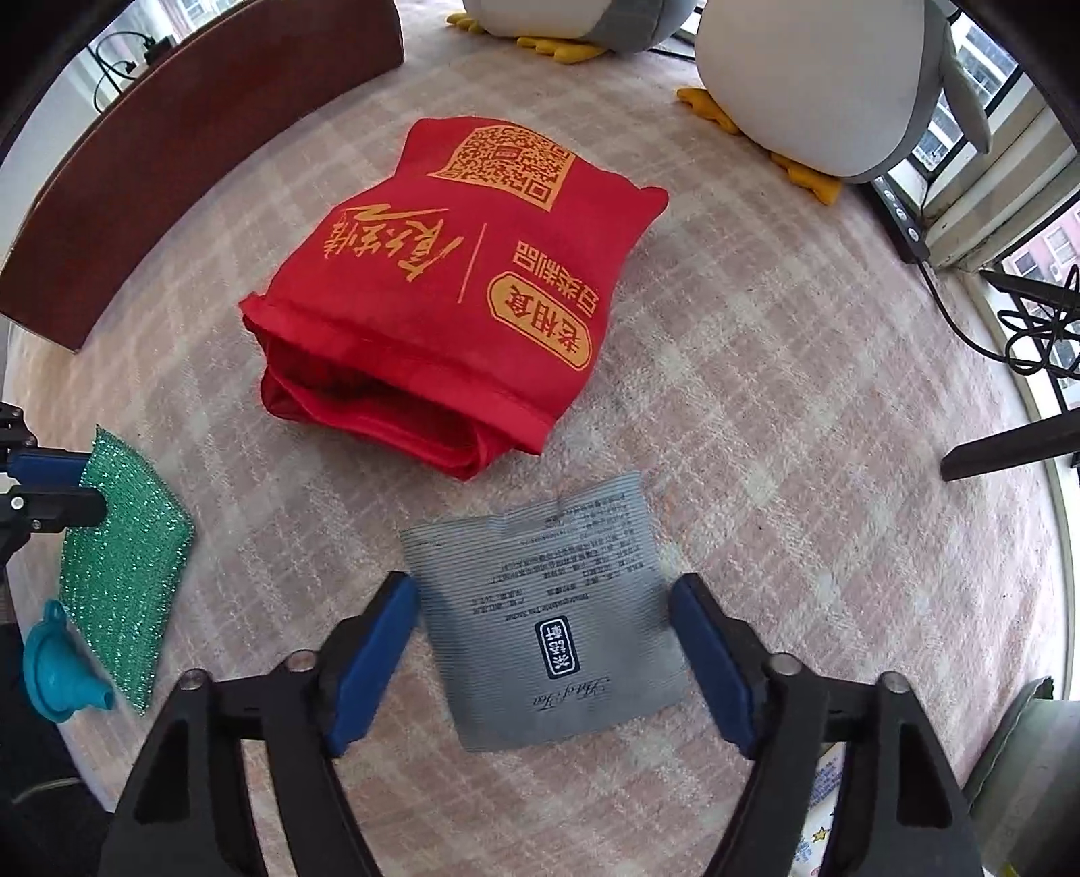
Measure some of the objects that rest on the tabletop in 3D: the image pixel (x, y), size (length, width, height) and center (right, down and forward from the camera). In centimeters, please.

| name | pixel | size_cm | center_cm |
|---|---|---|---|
| red fabric bag | [447, 313] | [11.4, 9.2, 4.8] | [-2.4, -4.8, 11.4] |

